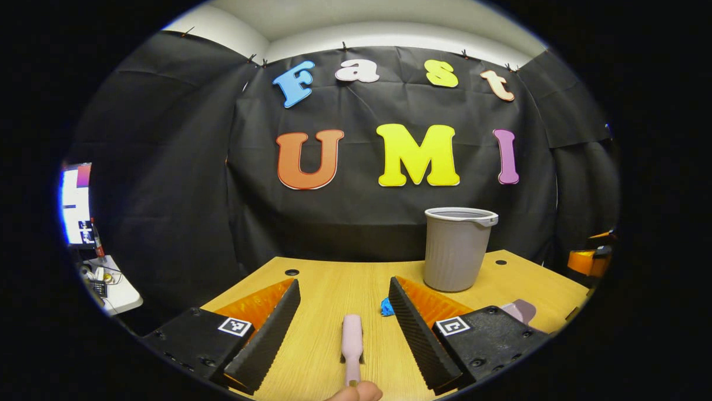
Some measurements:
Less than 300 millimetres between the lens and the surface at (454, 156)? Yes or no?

no

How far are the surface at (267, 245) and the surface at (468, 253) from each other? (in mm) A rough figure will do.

921

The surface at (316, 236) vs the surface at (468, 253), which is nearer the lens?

surface at (468, 253)

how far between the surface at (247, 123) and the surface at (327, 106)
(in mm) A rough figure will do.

485

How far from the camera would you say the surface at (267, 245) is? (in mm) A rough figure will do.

903

